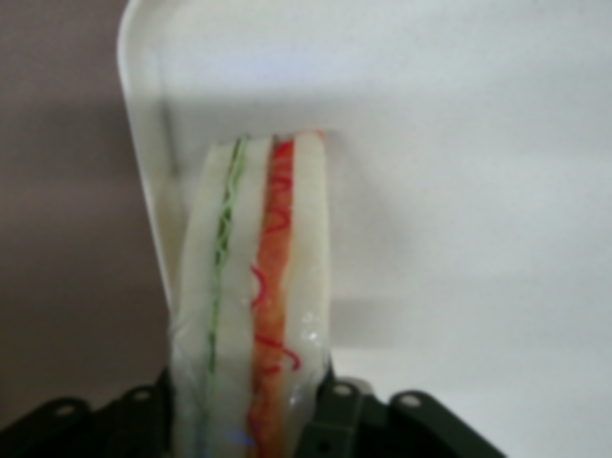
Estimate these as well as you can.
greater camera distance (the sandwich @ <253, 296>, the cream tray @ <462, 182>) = The cream tray
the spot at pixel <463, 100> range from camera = 15.7 cm
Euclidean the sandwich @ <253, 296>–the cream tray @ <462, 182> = 10.4 cm
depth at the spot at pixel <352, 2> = 14.7 cm
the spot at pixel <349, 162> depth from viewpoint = 16.9 cm
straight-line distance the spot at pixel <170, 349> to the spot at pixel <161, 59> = 11.3 cm
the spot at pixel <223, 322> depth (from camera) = 11.6 cm
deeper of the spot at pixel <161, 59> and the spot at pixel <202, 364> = The spot at pixel <161, 59>
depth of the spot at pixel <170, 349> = 11.9 cm
